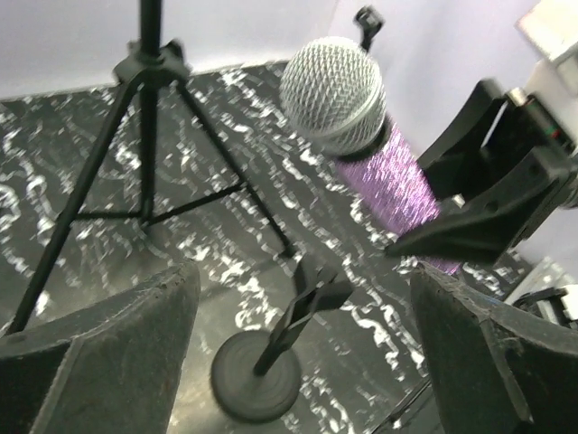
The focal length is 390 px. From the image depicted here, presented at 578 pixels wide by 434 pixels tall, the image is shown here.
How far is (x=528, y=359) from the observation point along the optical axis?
68 mm

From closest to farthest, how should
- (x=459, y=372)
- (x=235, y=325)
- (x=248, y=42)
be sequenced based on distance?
(x=459, y=372)
(x=235, y=325)
(x=248, y=42)

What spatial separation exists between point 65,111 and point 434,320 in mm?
703

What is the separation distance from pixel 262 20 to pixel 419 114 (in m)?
0.406

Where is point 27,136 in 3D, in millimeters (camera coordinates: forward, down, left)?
(601, -121, 390)

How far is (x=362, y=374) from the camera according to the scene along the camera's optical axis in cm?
51.1

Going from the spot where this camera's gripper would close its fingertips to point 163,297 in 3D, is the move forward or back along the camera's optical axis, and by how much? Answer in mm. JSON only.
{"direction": "back", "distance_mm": 34}

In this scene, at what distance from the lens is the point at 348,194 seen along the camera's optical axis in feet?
2.371

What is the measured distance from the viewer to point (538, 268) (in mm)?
749

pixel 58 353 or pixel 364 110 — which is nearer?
pixel 58 353

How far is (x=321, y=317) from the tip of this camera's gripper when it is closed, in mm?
419

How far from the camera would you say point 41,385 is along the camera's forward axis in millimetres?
64

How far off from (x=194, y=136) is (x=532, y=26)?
585 millimetres

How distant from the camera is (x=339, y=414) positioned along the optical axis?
47.1 cm

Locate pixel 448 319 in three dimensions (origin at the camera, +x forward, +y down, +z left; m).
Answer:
(0.107, 0.029, -0.045)

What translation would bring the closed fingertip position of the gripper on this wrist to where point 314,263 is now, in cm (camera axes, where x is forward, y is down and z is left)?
(17.1, 1.9, -1.6)

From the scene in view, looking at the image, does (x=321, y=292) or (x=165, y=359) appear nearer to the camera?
(x=165, y=359)

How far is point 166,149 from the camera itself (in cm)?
66.4

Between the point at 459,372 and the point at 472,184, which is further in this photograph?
the point at 472,184

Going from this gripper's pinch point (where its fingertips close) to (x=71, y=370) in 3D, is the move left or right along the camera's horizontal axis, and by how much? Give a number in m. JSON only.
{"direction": "left", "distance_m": 0.045}

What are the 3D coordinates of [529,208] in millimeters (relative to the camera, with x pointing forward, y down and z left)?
(224, -5, -143)

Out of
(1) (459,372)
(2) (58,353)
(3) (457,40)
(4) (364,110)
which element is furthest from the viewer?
(3) (457,40)

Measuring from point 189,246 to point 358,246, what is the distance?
0.896ft

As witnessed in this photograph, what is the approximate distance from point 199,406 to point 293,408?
10.9 cm

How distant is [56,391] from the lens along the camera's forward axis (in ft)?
0.222

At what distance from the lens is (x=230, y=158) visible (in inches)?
17.95

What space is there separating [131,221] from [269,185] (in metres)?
0.230
